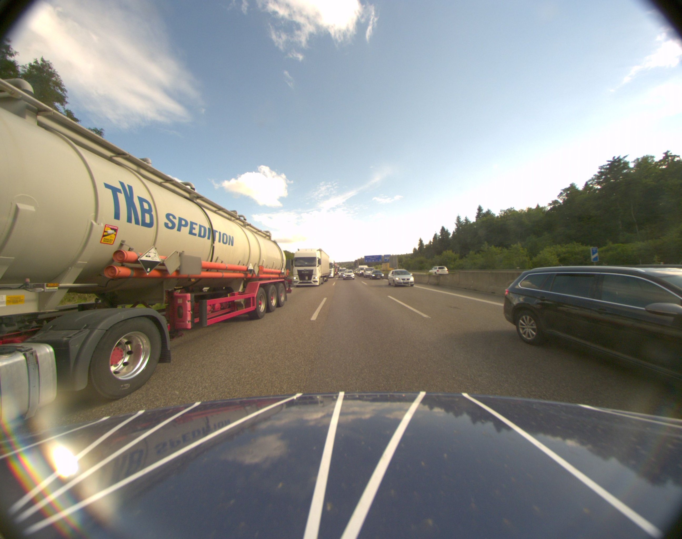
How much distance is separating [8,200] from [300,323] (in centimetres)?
624

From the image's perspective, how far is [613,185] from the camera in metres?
54.6

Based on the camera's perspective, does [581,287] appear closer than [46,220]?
No

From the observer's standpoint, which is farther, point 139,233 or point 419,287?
point 419,287

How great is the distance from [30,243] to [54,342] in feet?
3.52

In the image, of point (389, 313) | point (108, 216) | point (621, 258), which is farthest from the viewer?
point (621, 258)

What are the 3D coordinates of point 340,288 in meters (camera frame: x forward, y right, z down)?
(21.68, -0.15, 1.45)

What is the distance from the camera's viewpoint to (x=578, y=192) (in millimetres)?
69783

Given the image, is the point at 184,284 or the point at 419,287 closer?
the point at 184,284

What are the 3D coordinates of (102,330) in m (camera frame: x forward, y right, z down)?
(2.85, -2.85, 0.69)

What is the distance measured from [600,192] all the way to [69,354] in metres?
92.3

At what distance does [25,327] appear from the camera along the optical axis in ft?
8.95

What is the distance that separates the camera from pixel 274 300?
9552mm

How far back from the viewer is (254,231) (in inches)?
359

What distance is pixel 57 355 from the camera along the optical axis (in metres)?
2.51

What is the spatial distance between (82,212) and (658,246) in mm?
49110

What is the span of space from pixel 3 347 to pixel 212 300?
5.84 metres

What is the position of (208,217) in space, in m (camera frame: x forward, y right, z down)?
(6.39, -3.56, -1.46)

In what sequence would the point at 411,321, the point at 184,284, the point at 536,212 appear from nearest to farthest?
the point at 184,284 → the point at 411,321 → the point at 536,212

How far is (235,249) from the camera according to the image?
659 cm

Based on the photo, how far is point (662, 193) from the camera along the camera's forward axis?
5233cm

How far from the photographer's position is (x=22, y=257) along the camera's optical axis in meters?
2.34

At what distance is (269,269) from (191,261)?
484cm
